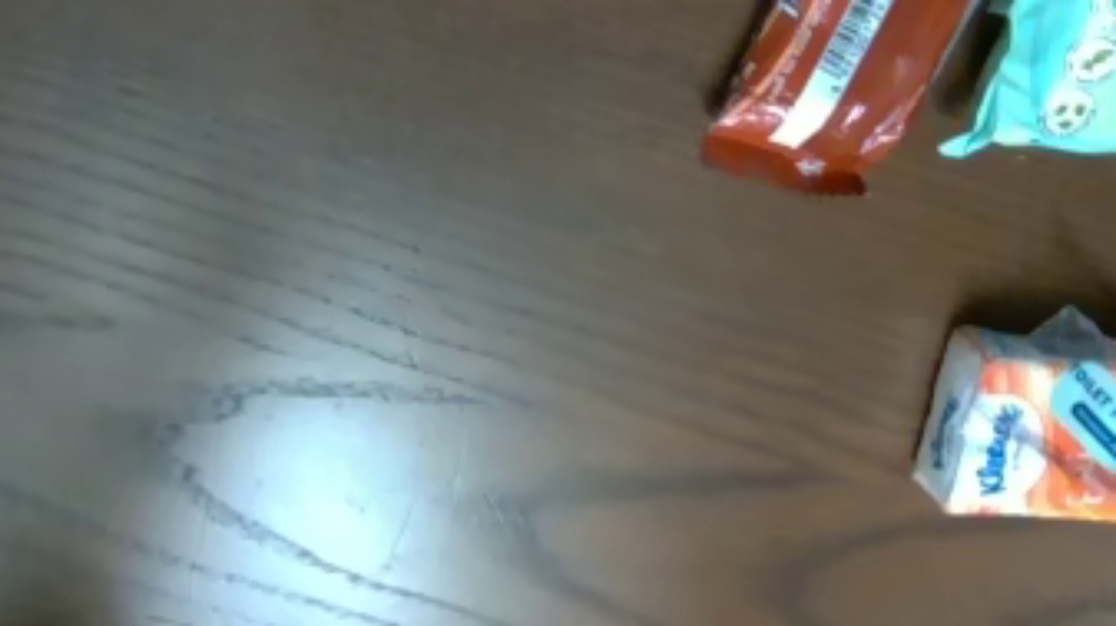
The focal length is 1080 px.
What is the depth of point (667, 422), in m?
0.332
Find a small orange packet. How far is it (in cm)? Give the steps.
Position in the image: (1064, 435)
Opposite edges: (1065, 516), (1076, 311)
Apparent size = √((1076 - 1065)² + (516 - 311)²) = 205 px
Actual size ≈ 6.2 cm
Distance = focal length · actual size / apparent size = 1080 · 6.2 / 205 = 32.7 cm
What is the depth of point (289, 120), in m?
0.283
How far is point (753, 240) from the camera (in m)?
0.312
